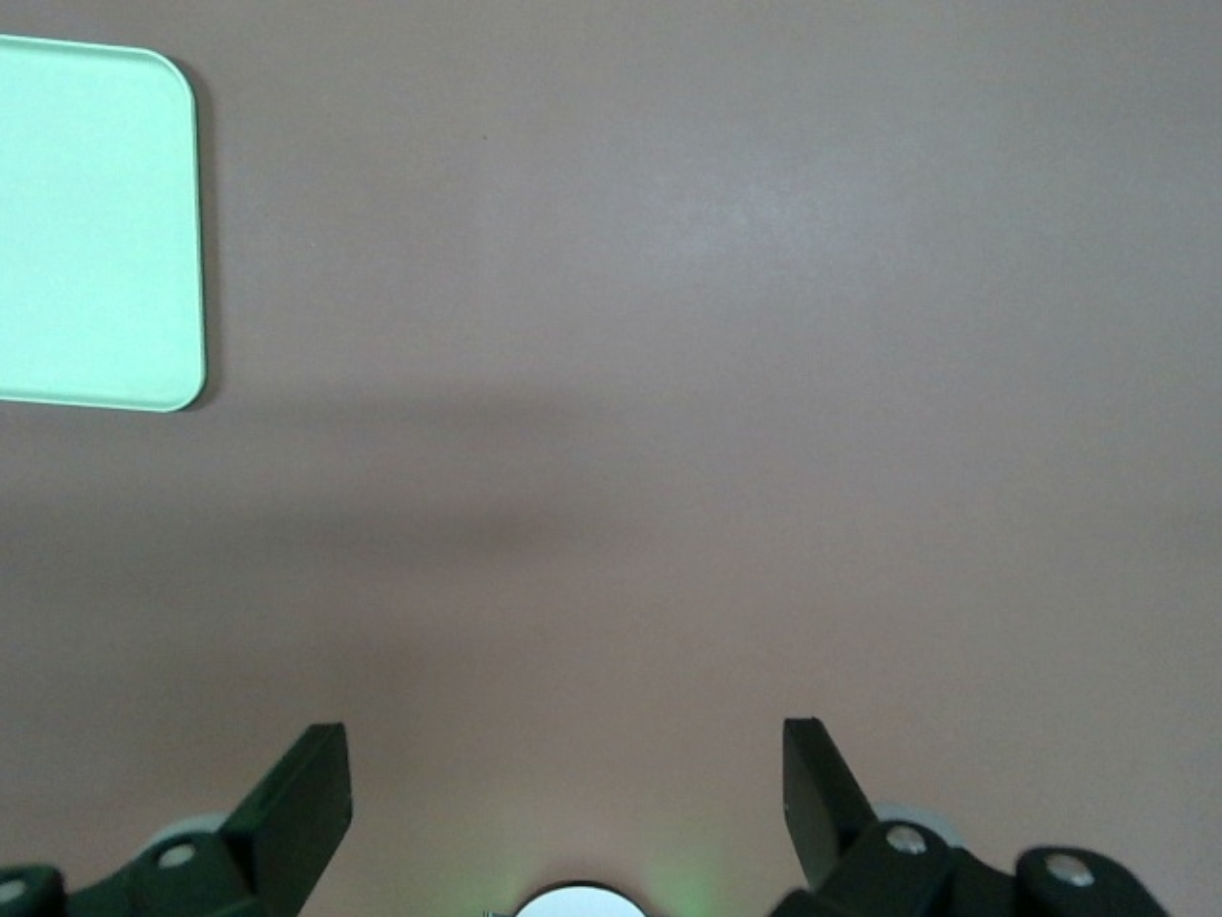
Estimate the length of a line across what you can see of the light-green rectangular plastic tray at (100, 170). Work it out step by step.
Actual size ≈ 27.1 cm
Opposite edges: (103, 46), (103, 405)
Size in the image = 405 - 46 = 359 px
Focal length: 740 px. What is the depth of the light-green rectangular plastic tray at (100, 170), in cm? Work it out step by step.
Depth = focal length × actual size / size in the image = 740 × 27.1 / 359 = 55.9 cm
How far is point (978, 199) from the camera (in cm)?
56.4
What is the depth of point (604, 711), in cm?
66.0
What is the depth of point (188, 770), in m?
0.676
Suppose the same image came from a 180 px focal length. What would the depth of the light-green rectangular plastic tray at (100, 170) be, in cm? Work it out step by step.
Depth = focal length × actual size / size in the image = 180 × 27.1 / 359 = 13.6 cm
